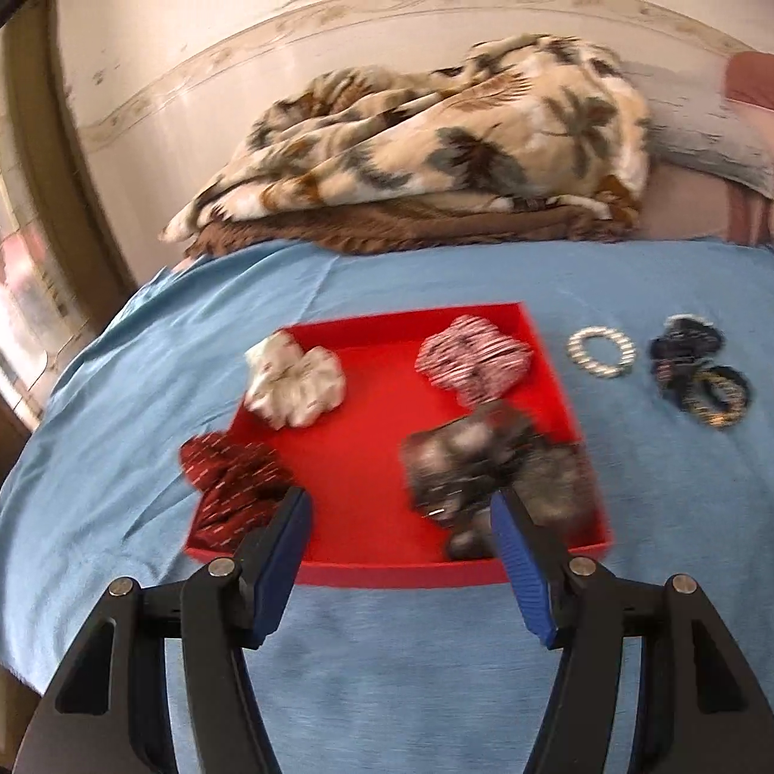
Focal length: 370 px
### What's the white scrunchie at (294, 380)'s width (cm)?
Approx. 7.9 centimeters.

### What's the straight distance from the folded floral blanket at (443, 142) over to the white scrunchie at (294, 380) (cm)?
Approx. 40.7 centimeters.

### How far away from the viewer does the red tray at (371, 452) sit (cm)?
Approx. 25.6 centimeters.

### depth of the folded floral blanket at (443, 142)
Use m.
Approx. 0.427 meters.

